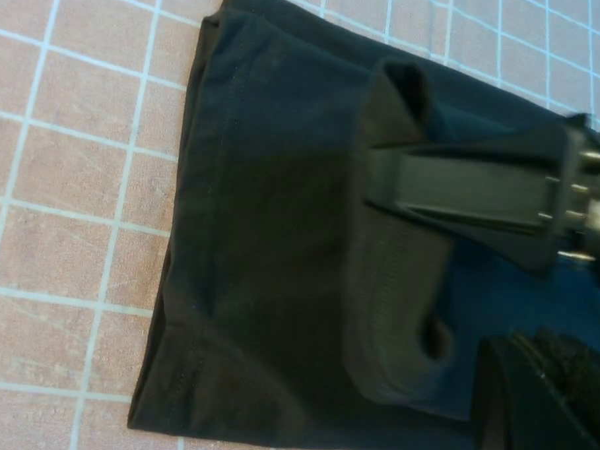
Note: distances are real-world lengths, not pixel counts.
As the crow flies, the spot at (489, 405) to the spot at (237, 363) is twenty-one centimetres.
The distance from the camera to the spot at (294, 439) is thirty-one centimetres.
As far as I can tell, the spot at (489, 405) is eleven centimetres from the camera.
A string stretched from the spot at (455, 10) to the spot at (294, 439) would measure thirty-two centimetres.
Looking through the camera, the spot at (455, 10) is about forty-four centimetres away.
The spot at (10, 437) lies at a distance from the spot at (202, 171) of about fifteen centimetres.
